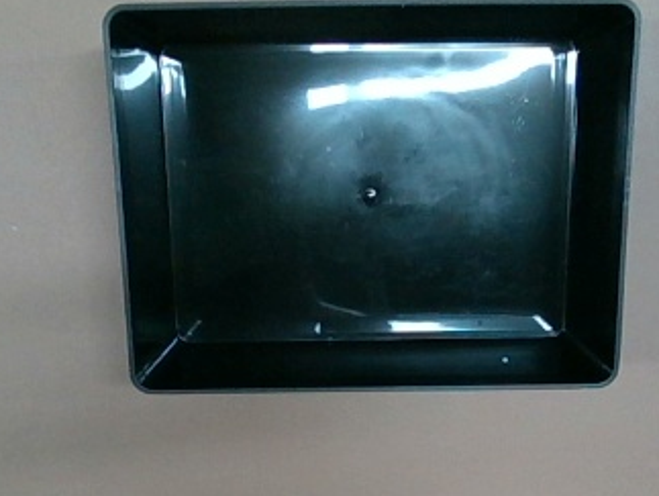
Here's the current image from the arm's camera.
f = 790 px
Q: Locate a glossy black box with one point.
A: <370, 192>
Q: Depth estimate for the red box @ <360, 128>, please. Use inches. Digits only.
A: no red box in view
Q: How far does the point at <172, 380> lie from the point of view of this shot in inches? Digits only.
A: 21.2
